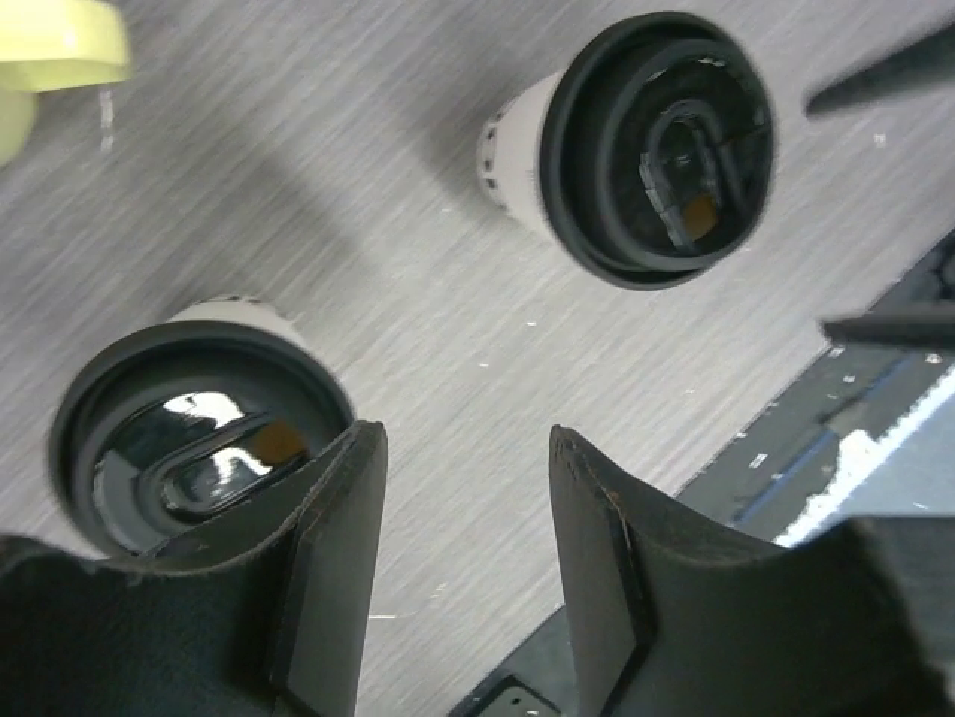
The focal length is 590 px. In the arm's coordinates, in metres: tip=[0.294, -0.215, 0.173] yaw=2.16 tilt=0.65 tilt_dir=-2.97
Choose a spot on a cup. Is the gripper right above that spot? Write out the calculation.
Cup: at (631, 157)
Where the gripper would land: (374, 309)
Gap right in the image ~ 0.063 m
Gap up in the image ~ 0.069 m
Image right, in the arm's axes = (cos(yaw), sin(yaw)) = (cos(2.16), sin(2.16)) = (-0.556, 0.831)
Image up, in the arm's axes = (-sin(yaw), cos(yaw)) = (-0.831, -0.556)
Move = gap right * image right + gap up * image up = 0.063 * (-0.556, 0.831) + 0.069 * (-0.831, -0.556) = (-0.092, 0.014) m
New position = tip + move = (0.294, -0.215) + (-0.092, 0.014) = (0.202, -0.201) m
Distance to move = sqrt((-0.092)**2 + 0.014**2) = 0.093 m
Lined up (within 0.02 m)? 0.093 >= 0.02, so no
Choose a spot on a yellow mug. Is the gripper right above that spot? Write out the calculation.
Yellow mug: at (57, 44)
Where the gripper would land: (374, 309)
Gap right in the image ~ -0.090 m
Gap up in the image ~ 0.094 m
Image right, in the arm's axes = (cos(yaw), sin(yaw)) = (cos(2.16), sin(2.16)) = (-0.556, 0.831)
Image up, in the arm's axes = (-sin(yaw), cos(yaw)) = (-0.831, -0.556)
Move = gap right * image right + gap up * image up = -0.090 * (-0.556, 0.831) + 0.094 * (-0.831, -0.556) = (-0.028, -0.127) m
New position = tip + move = (0.294, -0.215) + (-0.028, -0.127) = (0.266, -0.342) m
Distance to move = sqrt((-0.028)**2 + (-0.127)**2) = 0.130 m
Lined up (within 0.02 m)? 0.130 >= 0.02, so no
